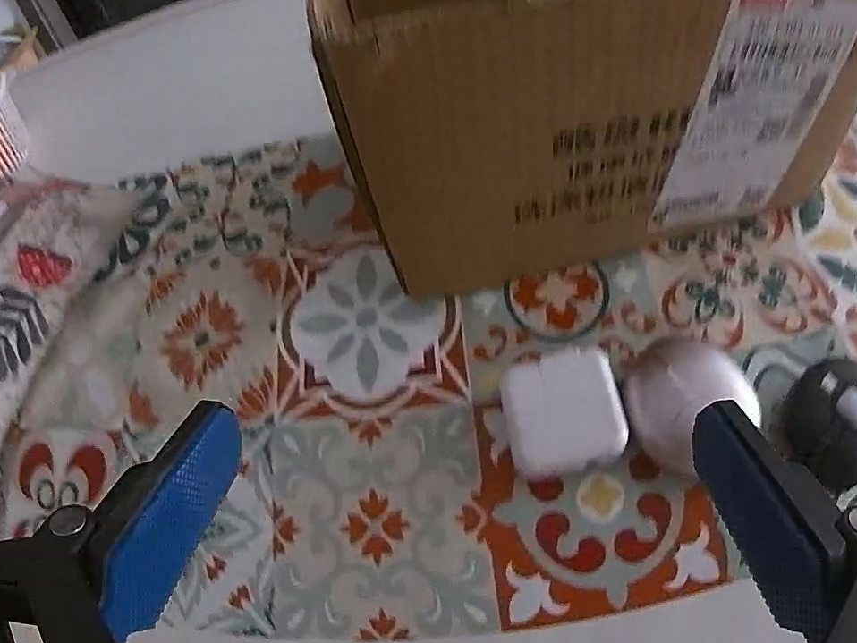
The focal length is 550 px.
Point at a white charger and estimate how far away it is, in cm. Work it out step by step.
Position in the image: (564, 410)
Edge pixels: (506, 427), (620, 398)
Size in the image = sqrt((620 - 506)**2 + (427 - 398)**2) = 118 px
Actual size ~ 4.4 cm
Depth = focal length * actual size / size in the image = 550 * 4.4 / 118 = 20.5 cm
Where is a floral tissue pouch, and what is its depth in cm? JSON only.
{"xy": [7, 293], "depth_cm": 23.5}
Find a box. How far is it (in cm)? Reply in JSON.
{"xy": [573, 60], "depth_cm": 16.0}
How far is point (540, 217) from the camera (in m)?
0.222
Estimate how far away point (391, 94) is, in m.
0.157
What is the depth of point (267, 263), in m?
0.289
